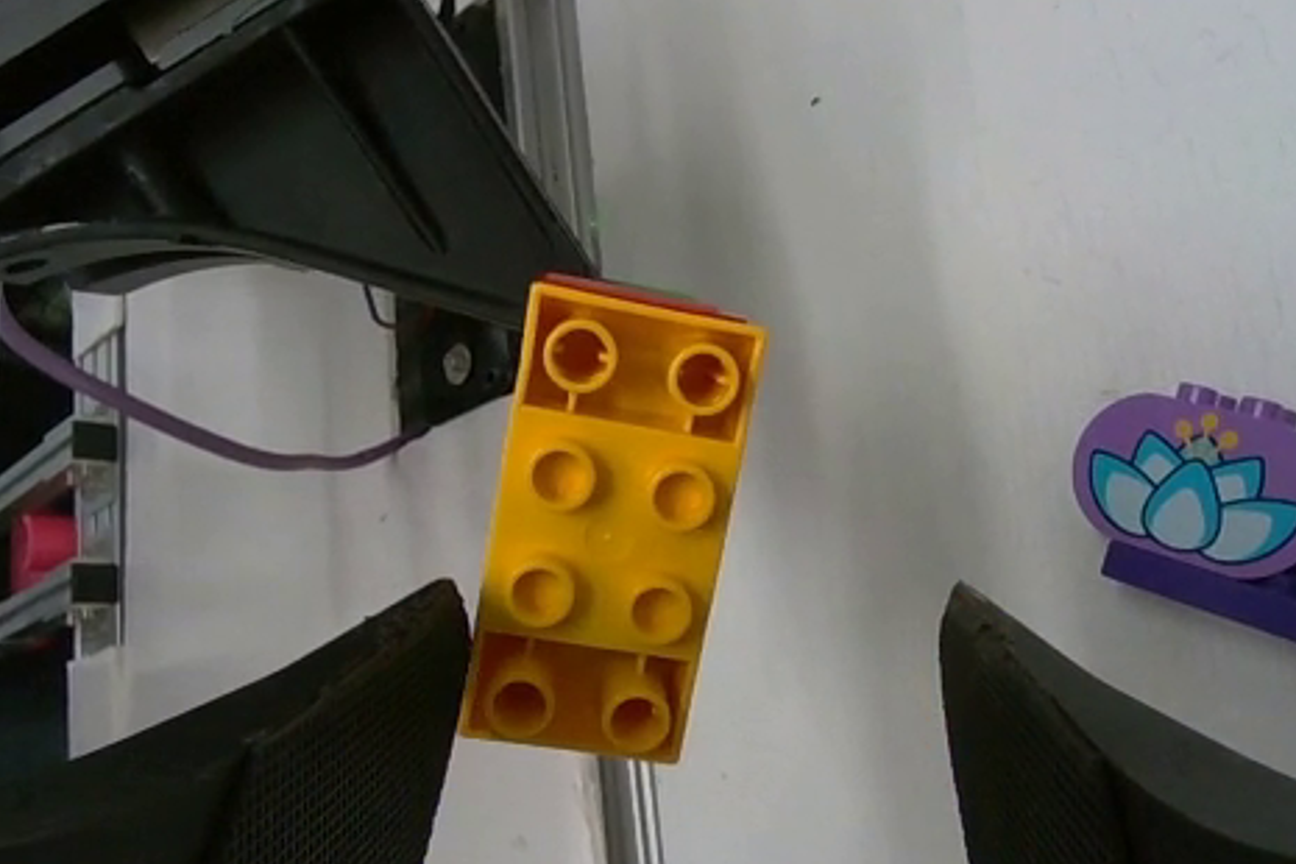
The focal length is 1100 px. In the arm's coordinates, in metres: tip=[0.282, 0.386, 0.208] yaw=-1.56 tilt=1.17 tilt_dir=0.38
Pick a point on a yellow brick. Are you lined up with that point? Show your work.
Yellow brick: at (608, 514)
Spot straight below the gripper: (701, 608)
Error right in the image ≈ -0.005 m
Error up in the image ≈ 0.012 m
Image right, in the arm's axes = (cos(yaw), sin(yaw)) = (cos(-1.56), sin(-1.56)) = (0.011, -1.000)
Image up, in the arm's axes = (-sin(yaw), cos(yaw)) = (1.000, 0.011)
Move = error right · image right + error up · image up = -0.005 · (0.011, -1.000) + 0.012 · (1.000, 0.011) = (0.012, 0.005) m
Goal = tip + move = (0.282, 0.386) + (0.012, 0.005) = (0.294, 0.391) m
Length of the move = √(0.012² + 0.005²) = 0.013 m
Lined up (within 0.02 m)? 0.013 < 0.02, so yes
